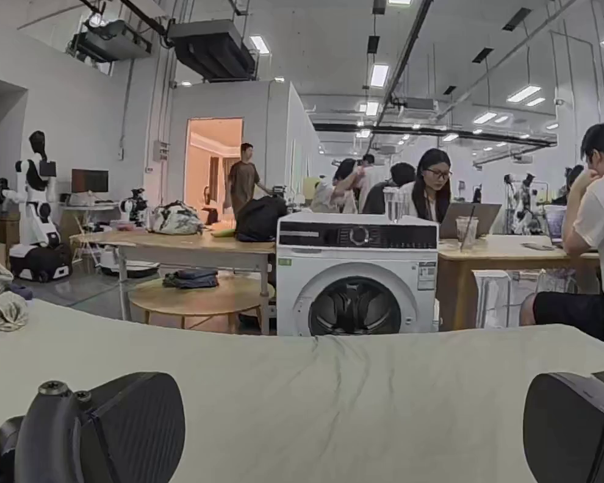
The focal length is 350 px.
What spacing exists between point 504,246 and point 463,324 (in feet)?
1.28

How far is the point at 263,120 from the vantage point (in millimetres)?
6072

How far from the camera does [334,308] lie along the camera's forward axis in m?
1.39

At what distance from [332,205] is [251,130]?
3.99 meters

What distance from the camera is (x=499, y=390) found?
54.0 centimetres

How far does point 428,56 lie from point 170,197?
22.642ft

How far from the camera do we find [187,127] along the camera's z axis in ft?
20.39

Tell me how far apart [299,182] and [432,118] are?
384.2 cm

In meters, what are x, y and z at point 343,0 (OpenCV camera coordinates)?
(0.717, -4.957, 5.969)

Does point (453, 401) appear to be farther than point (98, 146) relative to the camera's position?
No

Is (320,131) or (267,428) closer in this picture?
(267,428)

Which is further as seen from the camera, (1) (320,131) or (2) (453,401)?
(1) (320,131)

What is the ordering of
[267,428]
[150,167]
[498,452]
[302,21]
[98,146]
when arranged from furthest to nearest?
1. [302,21]
2. [150,167]
3. [98,146]
4. [267,428]
5. [498,452]

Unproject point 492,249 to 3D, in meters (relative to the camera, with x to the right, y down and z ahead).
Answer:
(0.733, 0.042, 1.210)

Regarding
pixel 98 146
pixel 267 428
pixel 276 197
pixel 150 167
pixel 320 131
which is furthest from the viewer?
pixel 320 131

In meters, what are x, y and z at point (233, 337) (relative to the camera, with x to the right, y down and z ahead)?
(-0.179, 0.246, 0.865)

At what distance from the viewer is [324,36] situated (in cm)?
730.8

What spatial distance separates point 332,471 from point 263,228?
1143 mm

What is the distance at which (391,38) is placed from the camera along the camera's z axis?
279.57 inches

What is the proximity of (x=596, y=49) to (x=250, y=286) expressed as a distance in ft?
23.72

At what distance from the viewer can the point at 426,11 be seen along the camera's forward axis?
12.667ft

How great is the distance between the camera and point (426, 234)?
1182 mm

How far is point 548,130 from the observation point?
6.83 metres
